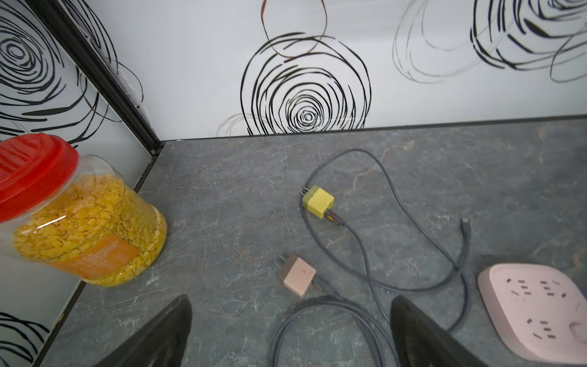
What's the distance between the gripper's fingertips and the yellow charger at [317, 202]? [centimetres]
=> 27.4 cm
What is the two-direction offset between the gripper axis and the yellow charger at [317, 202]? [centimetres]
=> 4.6 cm to the right / 10.2 cm down
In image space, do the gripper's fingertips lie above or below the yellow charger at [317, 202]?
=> below
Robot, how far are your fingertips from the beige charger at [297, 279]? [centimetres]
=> 21.1 cm
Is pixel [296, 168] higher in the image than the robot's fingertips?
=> yes
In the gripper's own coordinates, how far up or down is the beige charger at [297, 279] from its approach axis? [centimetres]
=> 15.6 cm down
